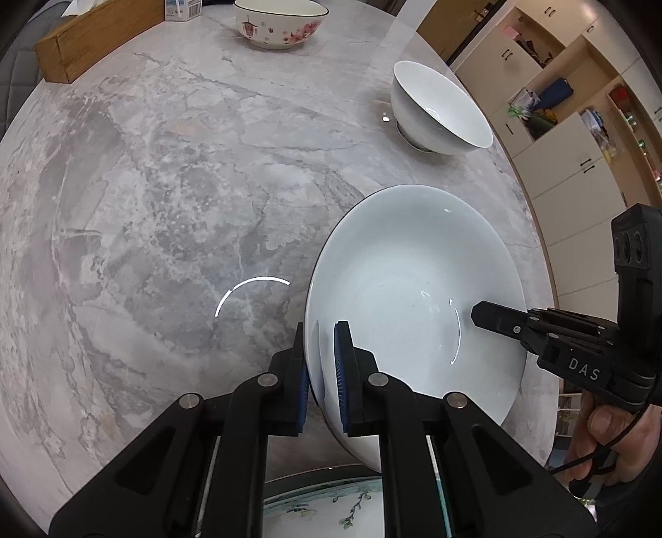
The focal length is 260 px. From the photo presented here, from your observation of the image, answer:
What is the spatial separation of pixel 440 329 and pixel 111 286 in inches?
9.10

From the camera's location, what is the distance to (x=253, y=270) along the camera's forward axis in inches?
6.06

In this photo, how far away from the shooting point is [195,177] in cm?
16.4

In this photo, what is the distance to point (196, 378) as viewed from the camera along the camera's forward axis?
12.5 cm

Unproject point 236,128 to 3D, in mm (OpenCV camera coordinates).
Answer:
(-74, -115, 184)

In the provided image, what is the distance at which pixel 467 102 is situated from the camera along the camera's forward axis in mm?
231

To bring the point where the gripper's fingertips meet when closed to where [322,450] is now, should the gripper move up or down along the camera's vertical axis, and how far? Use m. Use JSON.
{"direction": "down", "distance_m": 0.091}

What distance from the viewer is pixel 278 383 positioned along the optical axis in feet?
0.244

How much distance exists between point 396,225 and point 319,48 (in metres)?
0.273

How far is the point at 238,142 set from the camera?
0.596 feet

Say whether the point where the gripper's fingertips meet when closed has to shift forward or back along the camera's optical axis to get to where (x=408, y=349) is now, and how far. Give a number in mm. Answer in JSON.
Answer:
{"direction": "forward", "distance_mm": 35}

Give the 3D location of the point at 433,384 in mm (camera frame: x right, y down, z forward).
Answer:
(80, 87, 161)

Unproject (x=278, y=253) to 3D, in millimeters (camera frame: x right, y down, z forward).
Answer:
(-29, -8, 162)

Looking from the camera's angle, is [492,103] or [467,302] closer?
[467,302]

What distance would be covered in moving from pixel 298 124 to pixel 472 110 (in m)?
0.215

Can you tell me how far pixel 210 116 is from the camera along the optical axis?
0.180 meters

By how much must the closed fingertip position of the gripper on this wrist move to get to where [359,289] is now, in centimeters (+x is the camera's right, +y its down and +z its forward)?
(2.2, -2.0, 2.7)

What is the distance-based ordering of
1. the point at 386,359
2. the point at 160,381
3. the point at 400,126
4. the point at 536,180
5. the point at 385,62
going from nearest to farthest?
the point at 160,381 < the point at 386,359 < the point at 400,126 < the point at 385,62 < the point at 536,180

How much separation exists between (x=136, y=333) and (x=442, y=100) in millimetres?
379

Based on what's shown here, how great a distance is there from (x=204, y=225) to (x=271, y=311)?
0.236 ft

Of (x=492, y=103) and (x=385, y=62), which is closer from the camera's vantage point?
(x=385, y=62)

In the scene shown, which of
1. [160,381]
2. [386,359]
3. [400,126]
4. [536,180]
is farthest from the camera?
[536,180]

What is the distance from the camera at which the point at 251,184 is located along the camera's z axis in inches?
6.84

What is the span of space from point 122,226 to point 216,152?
3.59 inches

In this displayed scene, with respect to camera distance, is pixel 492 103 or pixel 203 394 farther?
pixel 492 103

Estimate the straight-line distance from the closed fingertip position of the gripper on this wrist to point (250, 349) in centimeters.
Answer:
4.7

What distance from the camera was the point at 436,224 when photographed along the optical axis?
0.523ft
